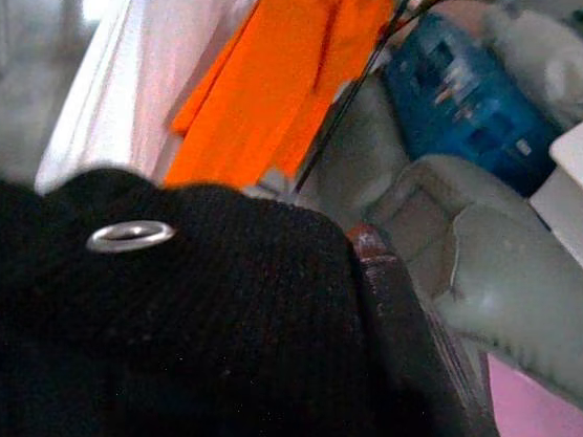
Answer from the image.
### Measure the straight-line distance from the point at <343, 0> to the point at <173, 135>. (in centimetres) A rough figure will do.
35 centimetres.

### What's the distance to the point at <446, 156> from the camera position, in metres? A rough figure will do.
0.92 metres.

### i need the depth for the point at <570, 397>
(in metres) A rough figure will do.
0.77 metres.

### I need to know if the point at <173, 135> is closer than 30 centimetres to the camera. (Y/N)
N.

